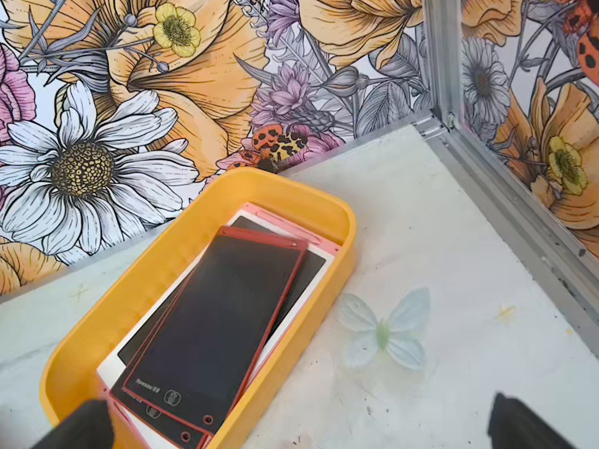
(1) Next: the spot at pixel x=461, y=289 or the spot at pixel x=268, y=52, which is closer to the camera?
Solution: spot at pixel x=461, y=289
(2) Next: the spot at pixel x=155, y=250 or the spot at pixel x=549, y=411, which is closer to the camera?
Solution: spot at pixel x=549, y=411
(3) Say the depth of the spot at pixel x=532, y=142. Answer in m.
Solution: 0.485
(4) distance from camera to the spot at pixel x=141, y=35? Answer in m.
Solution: 0.495
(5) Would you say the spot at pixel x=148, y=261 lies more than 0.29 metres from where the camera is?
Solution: Yes.
